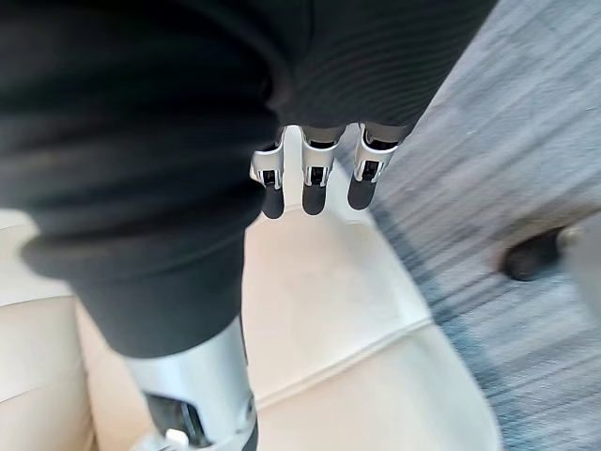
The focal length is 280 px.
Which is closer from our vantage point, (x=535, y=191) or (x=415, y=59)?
(x=415, y=59)

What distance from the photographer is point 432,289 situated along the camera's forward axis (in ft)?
1.89

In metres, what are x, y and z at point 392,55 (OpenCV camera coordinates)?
(0.020, -0.037, 0.058)

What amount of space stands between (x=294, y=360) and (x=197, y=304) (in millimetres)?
250

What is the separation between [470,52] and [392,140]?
1.971 feet

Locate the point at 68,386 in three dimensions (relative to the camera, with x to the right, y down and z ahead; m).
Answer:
(-0.419, 0.277, 0.525)

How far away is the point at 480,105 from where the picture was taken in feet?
1.74

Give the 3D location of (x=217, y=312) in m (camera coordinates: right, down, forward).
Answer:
(-0.018, 0.017, 0.066)

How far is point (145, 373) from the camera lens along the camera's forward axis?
0.07m

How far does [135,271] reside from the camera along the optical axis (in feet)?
0.17

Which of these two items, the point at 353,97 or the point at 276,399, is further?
the point at 276,399

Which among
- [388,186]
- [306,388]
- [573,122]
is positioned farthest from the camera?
[388,186]

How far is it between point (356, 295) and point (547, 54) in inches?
20.91

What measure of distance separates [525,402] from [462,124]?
1.683 ft

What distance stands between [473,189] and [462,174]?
1.40 inches

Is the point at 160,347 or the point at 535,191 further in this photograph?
the point at 535,191

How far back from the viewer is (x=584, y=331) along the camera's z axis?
0.44m

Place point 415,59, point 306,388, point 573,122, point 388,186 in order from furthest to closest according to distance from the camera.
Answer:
point 388,186, point 573,122, point 306,388, point 415,59

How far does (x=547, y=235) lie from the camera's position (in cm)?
47.1

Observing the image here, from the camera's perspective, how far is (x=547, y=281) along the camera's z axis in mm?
474

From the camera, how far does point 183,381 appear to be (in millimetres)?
68

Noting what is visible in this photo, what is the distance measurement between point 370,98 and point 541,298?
0.59 metres

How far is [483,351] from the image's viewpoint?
525 mm
